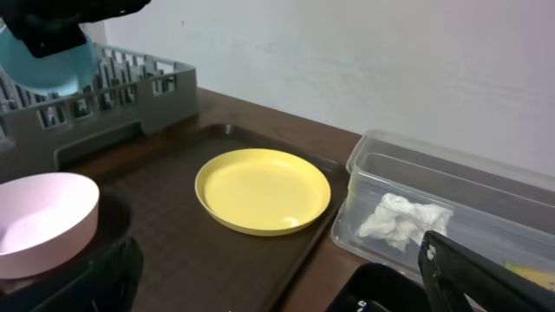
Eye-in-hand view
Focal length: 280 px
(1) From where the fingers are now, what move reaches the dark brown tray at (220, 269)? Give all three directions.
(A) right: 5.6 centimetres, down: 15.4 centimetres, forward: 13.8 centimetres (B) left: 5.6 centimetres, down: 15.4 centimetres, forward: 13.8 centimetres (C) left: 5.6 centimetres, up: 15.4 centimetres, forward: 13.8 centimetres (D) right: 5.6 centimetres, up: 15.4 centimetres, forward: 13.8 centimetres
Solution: (B)
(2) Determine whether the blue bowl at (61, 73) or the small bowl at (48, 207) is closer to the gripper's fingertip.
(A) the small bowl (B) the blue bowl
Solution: (A)
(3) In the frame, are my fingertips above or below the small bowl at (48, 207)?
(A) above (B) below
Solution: (B)
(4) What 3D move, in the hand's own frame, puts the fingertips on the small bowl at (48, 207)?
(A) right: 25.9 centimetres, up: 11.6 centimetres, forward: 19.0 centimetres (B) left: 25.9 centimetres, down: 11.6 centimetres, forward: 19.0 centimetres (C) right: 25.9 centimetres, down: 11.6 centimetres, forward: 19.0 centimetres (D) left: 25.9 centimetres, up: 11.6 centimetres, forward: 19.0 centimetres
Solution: (B)
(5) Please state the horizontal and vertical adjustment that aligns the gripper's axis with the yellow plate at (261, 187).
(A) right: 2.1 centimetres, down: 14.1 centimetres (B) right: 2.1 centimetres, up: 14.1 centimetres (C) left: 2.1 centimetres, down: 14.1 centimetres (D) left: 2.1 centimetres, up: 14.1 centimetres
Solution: (C)
